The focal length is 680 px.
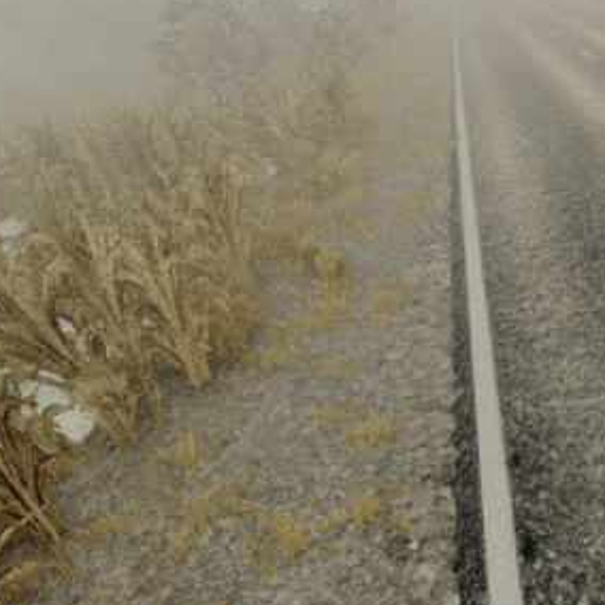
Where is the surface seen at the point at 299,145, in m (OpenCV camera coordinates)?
(-0.01, -2.93, 12.61)

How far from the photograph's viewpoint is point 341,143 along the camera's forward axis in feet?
43.9

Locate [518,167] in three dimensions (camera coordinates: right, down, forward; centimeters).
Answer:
(319, -199, 950)

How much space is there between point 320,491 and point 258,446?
0.81 m

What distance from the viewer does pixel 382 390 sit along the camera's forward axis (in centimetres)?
578

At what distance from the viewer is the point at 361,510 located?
14.8 feet

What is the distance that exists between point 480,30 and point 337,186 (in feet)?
67.2

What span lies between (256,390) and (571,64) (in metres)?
13.6

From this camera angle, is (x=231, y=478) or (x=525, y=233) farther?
(x=525, y=233)

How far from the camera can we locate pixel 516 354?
212 inches

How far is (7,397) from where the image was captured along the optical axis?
4927 mm

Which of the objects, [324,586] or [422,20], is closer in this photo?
[324,586]

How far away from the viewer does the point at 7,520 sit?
5154 millimetres

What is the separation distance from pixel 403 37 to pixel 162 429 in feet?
92.8

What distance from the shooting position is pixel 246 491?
17.0ft

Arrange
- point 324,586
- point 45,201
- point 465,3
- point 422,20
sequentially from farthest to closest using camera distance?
point 465,3, point 422,20, point 45,201, point 324,586

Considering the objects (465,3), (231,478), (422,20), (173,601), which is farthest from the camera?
(465,3)

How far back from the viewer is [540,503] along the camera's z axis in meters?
4.01

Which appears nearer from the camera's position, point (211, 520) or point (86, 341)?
point (211, 520)

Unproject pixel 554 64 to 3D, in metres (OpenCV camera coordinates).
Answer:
(6.57, -6.19, 16.25)

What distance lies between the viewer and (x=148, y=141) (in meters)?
12.7
